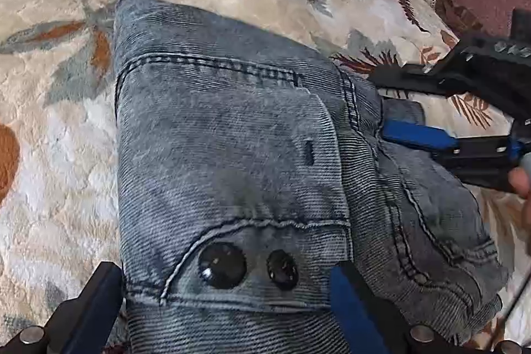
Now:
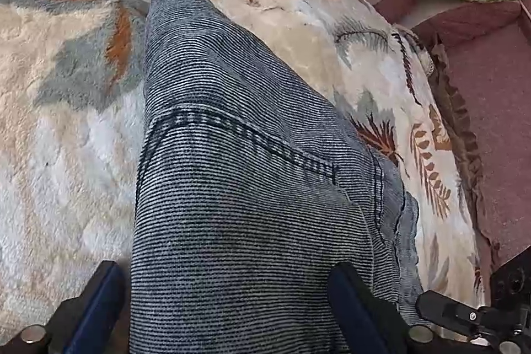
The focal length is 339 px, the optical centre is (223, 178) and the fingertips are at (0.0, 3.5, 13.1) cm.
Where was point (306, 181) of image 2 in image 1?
[261, 84]
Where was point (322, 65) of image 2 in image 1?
[291, 19]
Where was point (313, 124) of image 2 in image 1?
[270, 51]
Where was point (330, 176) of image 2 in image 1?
[290, 80]
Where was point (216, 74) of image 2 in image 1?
[157, 34]
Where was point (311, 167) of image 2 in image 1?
[268, 75]
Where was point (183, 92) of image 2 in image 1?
[133, 52]
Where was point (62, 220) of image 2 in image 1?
[71, 170]
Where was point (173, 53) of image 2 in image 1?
[125, 34]
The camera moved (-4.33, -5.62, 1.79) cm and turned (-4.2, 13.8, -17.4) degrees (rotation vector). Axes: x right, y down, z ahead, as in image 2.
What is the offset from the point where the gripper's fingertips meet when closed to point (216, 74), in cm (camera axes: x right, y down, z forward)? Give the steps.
Same point in image 1: (157, 34)
Lens distortion: too large to triangulate
Estimated depth: about 11.7 cm
Right of the camera = (x - centre x) * depth / focal length = (216 - 223) * 11.7 / 339 = -0.2 cm
Down from the camera = (y - centre y) * depth / focal length = (74 - 178) * 11.7 / 339 = -3.6 cm
Offset = (right, down, depth) - fingertips = (-0.2, -3.6, 11.7) - (0.0, 3.5, 13.1) = (-0.2, -7.1, -1.4) cm
Between the fingers? no
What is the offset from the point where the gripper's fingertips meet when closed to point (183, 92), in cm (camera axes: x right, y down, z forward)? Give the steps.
Same point in image 1: (133, 52)
Lens distortion: too large to triangulate
Estimated depth: about 11.1 cm
Right of the camera = (x - centre x) * depth / focal length = (183 - 223) * 11.1 / 339 = -1.3 cm
Down from the camera = (y - centre y) * depth / focal length = (92 - 178) * 11.1 / 339 = -2.8 cm
Offset = (right, down, depth) - fingertips = (-1.3, -2.8, 11.1) - (0.0, 3.5, 13.1) = (-1.3, -6.3, -2.0) cm
Between the fingers? no
